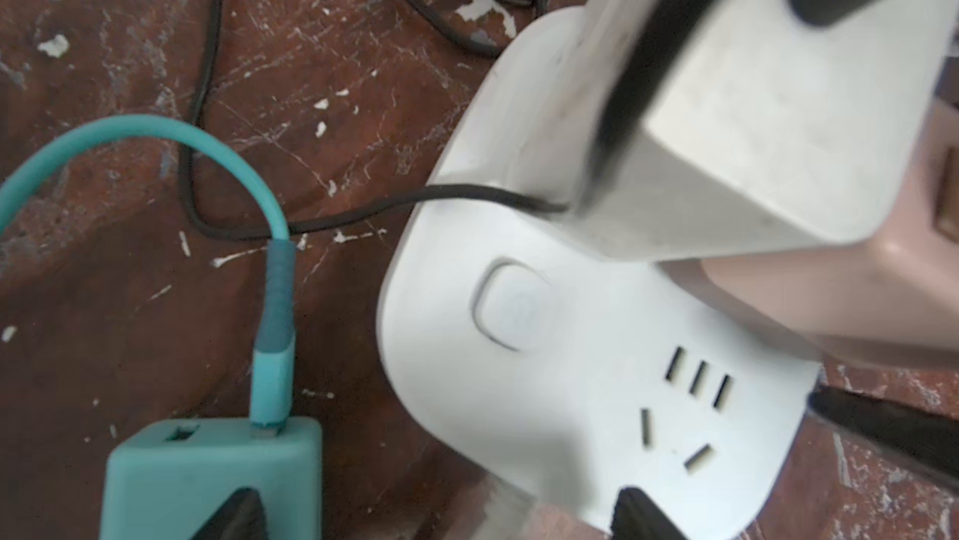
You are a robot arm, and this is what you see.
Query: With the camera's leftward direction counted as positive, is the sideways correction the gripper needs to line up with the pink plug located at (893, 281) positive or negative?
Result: negative
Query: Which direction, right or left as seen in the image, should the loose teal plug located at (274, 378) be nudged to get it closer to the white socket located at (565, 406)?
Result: right
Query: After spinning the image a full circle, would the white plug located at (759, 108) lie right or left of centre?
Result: right
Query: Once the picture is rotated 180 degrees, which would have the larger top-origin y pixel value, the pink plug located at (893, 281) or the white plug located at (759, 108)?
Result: the white plug
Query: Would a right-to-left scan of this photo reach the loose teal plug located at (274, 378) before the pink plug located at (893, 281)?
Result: no
